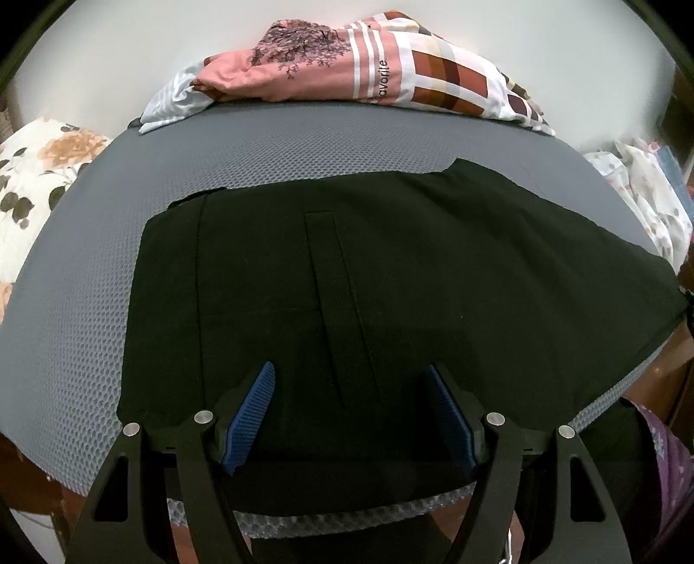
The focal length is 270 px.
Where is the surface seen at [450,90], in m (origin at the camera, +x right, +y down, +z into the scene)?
(0.168, -0.333, 0.320)

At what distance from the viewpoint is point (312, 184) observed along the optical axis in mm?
175

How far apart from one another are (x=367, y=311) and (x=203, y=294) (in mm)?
89

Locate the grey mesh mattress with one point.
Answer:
(86, 282)

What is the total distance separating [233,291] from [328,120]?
282mm

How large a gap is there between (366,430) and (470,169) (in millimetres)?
227

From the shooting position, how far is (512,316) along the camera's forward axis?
0.454ft

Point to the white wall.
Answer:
(130, 53)

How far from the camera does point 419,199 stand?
0.582ft

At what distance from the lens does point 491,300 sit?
0.467ft

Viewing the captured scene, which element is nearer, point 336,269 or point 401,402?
point 401,402

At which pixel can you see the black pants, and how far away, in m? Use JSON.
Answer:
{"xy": [389, 282], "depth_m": 0.141}

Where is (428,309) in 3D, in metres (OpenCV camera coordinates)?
(0.042, 0.008, 0.135)

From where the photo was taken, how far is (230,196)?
0.167m

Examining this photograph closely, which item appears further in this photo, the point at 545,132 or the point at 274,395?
the point at 545,132

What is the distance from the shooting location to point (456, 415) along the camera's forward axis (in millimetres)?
75

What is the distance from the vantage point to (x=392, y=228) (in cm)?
16.0

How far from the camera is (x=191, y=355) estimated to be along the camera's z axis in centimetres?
11.2

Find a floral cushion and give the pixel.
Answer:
(39, 174)

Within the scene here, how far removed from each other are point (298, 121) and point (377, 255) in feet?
0.857

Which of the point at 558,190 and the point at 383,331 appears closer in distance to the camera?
the point at 383,331
